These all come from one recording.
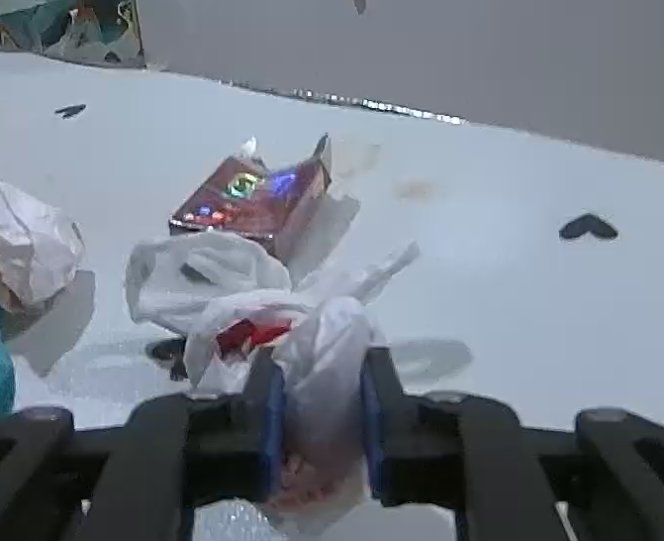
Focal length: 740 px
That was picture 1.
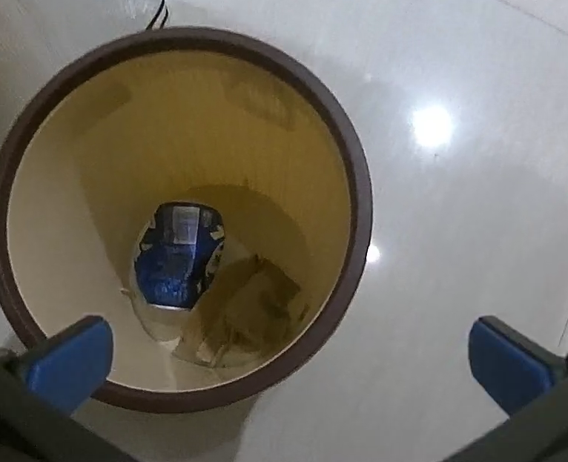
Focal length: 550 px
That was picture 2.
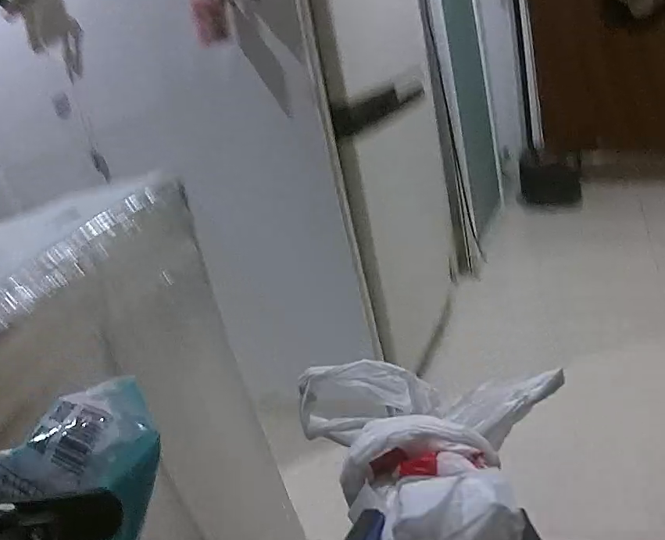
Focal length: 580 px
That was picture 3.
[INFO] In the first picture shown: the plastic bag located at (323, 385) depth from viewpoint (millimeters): 119
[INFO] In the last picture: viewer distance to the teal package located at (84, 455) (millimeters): 204
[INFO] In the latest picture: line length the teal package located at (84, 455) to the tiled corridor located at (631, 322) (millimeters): 1557
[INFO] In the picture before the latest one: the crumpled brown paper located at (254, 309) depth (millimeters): 577
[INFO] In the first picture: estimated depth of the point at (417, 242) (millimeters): 352
